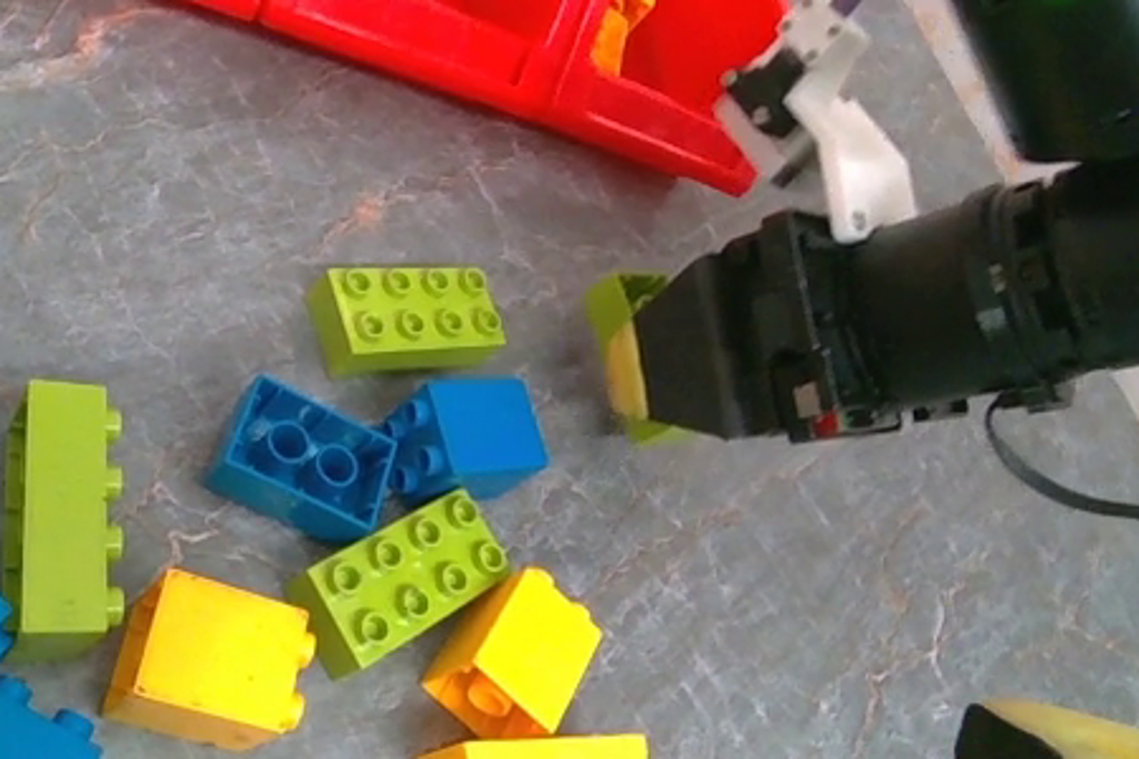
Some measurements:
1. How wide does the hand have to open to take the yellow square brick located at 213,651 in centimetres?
4.4 cm
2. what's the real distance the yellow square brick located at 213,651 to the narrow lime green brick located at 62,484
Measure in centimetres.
5.5 cm
